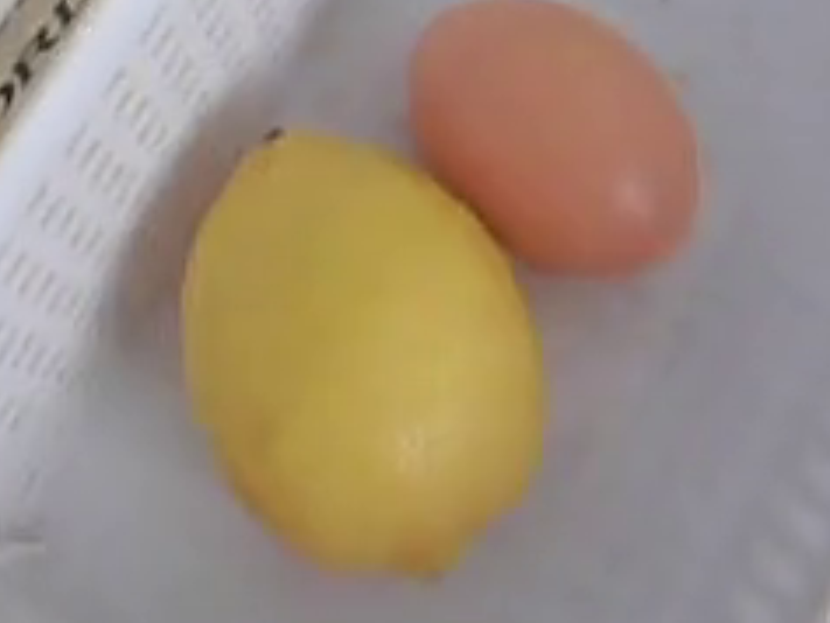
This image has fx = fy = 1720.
### Placing cropped thumbnails of the lemon and the egg located at (548, 120) side by side in their original left-to-right order, which would be at the left end, the lemon or the egg located at (548, 120)?
1) the lemon
2) the egg
1) the lemon

### If a robot wrongly reported which side of the egg located at (548, 120) the lemon is on, what did it report, left or right?
1) right
2) left
1) right

### For a loop over y counting down from height-1 in top-left-origin pixel coordinates, which is reached first, the egg located at (548, 120) or the lemon?
1) the lemon
2) the egg
1) the lemon

